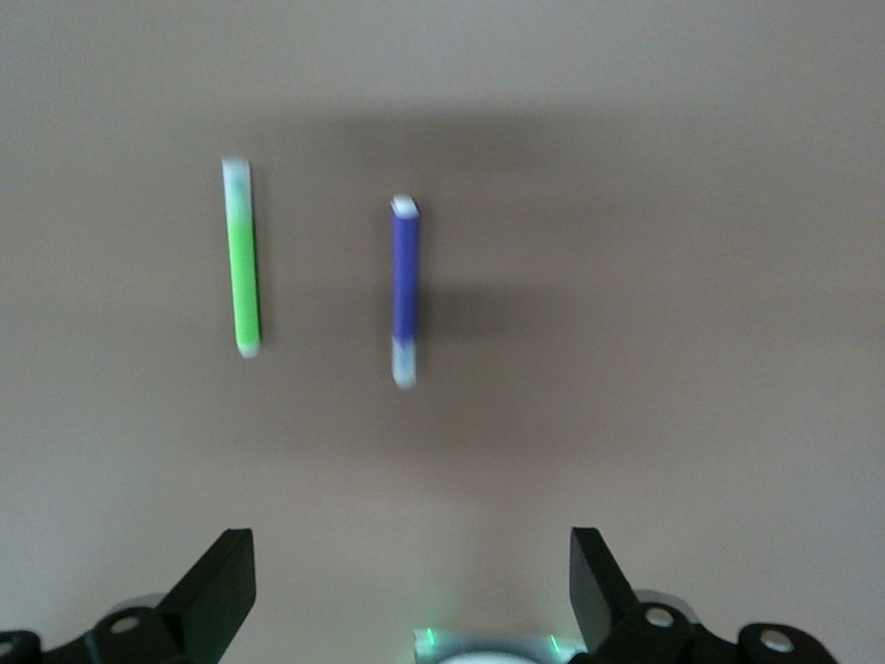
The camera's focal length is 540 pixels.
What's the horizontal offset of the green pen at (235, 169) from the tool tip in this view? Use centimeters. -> 11.9 cm left
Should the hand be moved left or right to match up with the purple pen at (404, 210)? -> left
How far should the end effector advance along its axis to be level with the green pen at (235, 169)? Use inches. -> ~6.9 in
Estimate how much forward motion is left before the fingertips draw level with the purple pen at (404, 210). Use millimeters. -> ~177 mm
